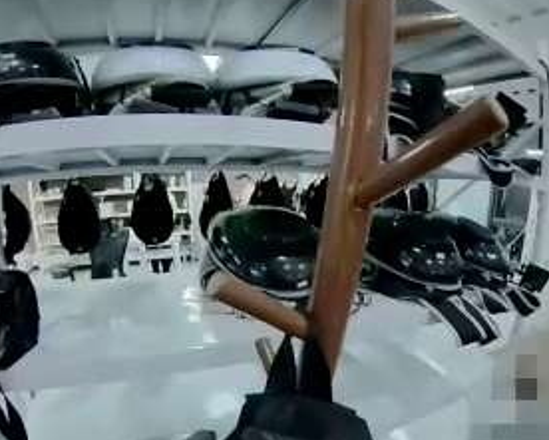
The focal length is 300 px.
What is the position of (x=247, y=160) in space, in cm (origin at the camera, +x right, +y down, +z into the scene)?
(-9.8, -22.6, 114.4)

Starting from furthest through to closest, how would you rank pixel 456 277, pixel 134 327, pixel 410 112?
pixel 456 277 → pixel 410 112 → pixel 134 327

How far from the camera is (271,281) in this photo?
69.2cm

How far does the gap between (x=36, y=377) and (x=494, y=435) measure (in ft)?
6.323

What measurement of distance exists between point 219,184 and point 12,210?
76.1 cm

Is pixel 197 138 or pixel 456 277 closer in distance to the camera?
pixel 197 138

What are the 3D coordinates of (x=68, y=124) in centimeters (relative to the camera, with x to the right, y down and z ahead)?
(-31.8, -16.6, 41.7)

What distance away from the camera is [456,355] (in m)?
1.225

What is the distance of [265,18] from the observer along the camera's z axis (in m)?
0.908

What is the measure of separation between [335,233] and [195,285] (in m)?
0.787

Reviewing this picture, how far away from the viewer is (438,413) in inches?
39.87

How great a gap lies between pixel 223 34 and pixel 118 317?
38.05 inches

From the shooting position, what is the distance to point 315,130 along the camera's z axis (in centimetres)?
59.2

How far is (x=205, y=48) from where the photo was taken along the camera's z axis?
1.041 m

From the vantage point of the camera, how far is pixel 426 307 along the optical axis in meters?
0.804

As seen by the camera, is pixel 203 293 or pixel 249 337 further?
pixel 203 293

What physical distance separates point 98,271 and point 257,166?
2130 mm

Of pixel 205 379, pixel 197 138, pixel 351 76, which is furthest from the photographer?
pixel 205 379

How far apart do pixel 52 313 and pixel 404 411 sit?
115.1 cm

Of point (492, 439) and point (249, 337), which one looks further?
point (492, 439)

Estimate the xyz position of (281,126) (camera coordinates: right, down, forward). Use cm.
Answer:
(1.4, -17.2, 56.2)

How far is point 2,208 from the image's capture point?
0.817 metres

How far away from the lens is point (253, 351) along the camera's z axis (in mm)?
581
